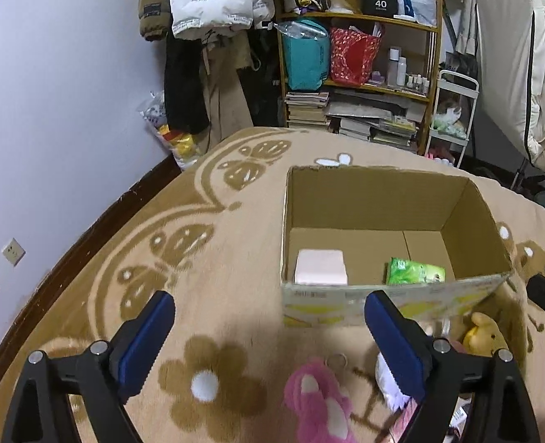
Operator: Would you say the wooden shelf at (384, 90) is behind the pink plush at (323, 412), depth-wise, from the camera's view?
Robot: Yes.
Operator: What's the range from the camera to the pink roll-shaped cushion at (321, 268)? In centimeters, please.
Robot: ~24.4 cm.
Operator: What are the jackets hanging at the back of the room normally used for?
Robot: They are worn to keep a person warm.
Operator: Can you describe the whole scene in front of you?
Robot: I'm looking into a room where an open box sits on a tan covering with brown paw-print patterns, with some colourful soft-looking items in front of it. Behind it are hanging clothes, a shelf holding bags and magazines, and a small white rack. My dark gripper parts show along the bottom of the view.
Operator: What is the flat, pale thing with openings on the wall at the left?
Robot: It is an electrical wall outlet.
